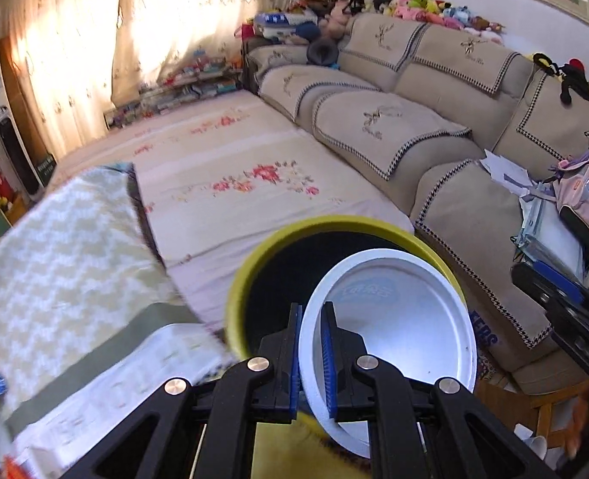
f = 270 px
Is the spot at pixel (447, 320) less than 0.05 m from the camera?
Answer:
no
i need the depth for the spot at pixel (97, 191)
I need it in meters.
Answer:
I'd estimate 0.258 m.
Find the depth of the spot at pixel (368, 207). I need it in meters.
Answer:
It's about 1.013 m away.
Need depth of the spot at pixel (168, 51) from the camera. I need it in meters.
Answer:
Its depth is about 1.808 m.
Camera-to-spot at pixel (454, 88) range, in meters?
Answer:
Its depth is about 1.025 m.
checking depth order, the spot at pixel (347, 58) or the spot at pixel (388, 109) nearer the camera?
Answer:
Should be the spot at pixel (388, 109).
